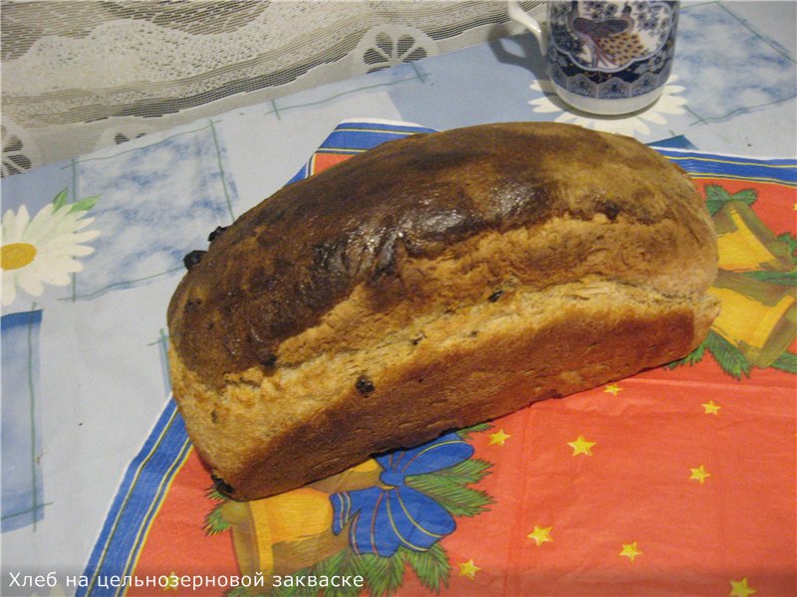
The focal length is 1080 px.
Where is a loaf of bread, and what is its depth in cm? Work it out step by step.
Location: (431, 295)
Edge pixels: (172, 382), (702, 207)
Apparent size = √((702 - 172)² + (382 - 207)²) = 558 px
Actual size ≈ 25.5 cm
Distance = focal length · actual size / apparent size = 1080 · 25.5 / 558 = 49.4 cm
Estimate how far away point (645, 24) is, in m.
0.63
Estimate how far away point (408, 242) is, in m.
0.48
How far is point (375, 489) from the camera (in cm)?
51.5
